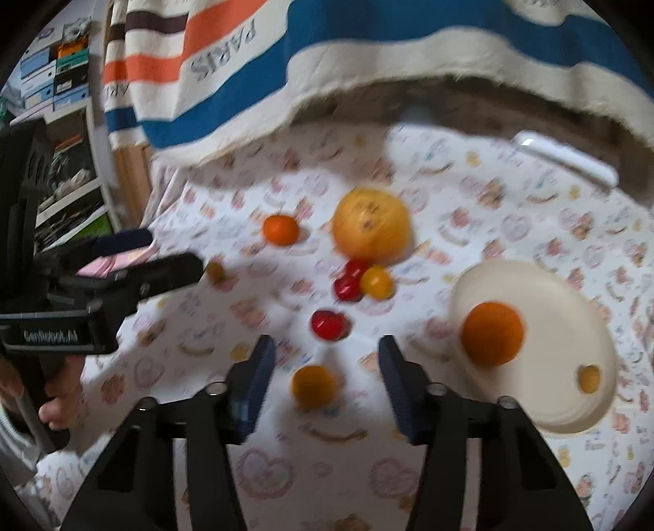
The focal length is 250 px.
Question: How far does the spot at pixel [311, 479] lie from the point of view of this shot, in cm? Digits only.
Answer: 10.8

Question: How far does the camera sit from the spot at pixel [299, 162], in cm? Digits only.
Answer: 32.2

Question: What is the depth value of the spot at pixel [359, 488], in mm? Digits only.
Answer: 102

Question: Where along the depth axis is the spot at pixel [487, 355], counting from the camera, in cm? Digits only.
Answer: 13.7

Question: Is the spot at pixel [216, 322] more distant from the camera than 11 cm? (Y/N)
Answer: Y

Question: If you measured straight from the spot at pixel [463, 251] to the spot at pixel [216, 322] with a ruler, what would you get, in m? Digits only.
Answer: 0.284

